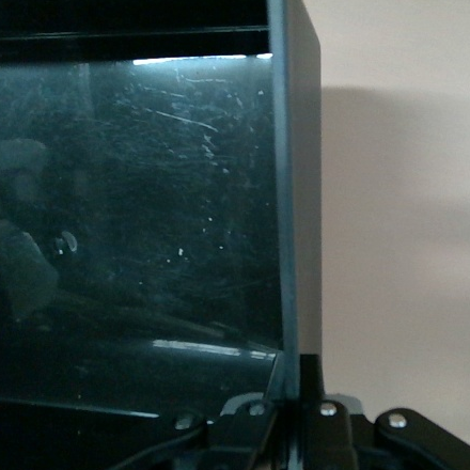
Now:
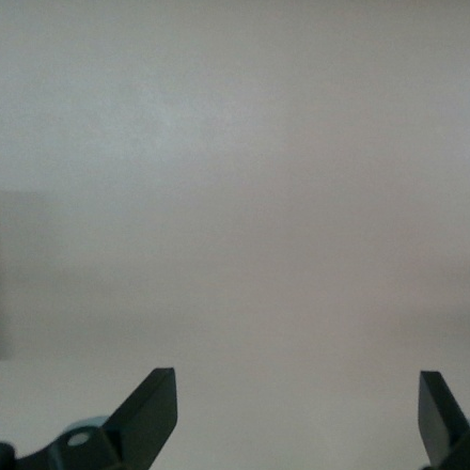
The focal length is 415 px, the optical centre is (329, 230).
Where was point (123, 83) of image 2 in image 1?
out of view
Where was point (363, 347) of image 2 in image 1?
out of view
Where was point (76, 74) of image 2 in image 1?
out of view
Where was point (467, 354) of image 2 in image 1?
out of view
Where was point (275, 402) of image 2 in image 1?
out of view
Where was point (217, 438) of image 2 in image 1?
out of view
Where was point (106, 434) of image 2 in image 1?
on the gripper
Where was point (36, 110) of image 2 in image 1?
out of view
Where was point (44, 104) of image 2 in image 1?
out of view
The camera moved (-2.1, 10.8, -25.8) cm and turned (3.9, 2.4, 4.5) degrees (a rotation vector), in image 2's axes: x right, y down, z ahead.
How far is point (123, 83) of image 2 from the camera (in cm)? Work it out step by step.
In image 1: out of view, so can't triangulate
Estimated depth ≈ 56.6 cm
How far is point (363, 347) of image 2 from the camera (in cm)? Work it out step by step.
In image 1: out of view, so can't triangulate
Estimated depth ≈ 61.2 cm
